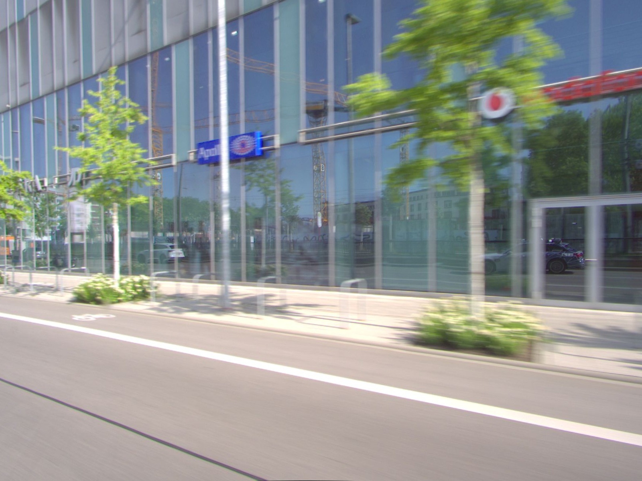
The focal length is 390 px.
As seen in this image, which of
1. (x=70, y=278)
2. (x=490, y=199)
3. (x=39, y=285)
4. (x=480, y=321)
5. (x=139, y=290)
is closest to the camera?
(x=480, y=321)

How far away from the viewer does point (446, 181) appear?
23.1 feet

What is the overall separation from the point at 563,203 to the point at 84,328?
10.4 metres

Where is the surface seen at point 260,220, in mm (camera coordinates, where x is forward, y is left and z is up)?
(17770, 2766, 874)

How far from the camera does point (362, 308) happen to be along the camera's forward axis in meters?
8.14

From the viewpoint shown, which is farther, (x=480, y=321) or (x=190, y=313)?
(x=190, y=313)

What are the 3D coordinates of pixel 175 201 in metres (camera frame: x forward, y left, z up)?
(15.50, 5.80, 1.50)

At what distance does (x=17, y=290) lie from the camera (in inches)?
539

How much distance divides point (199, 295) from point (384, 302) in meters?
5.57

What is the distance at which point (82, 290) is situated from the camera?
10740 millimetres

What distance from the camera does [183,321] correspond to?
8.14 metres

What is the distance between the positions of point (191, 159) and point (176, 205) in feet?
6.20

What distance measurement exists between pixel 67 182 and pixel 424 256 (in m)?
23.3

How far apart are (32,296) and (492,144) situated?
13616mm

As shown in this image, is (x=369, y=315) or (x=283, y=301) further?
(x=283, y=301)

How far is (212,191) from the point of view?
47.7 feet

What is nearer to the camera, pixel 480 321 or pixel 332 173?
pixel 480 321

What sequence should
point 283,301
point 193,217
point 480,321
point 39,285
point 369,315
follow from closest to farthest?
point 480,321
point 369,315
point 283,301
point 39,285
point 193,217

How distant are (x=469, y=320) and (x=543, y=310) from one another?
388cm

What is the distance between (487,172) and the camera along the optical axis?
12.2 meters

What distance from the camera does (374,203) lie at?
37.8 ft

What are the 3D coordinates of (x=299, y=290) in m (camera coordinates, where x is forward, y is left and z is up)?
(12.45, 0.71, -1.52)

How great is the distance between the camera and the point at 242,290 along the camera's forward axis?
502 inches
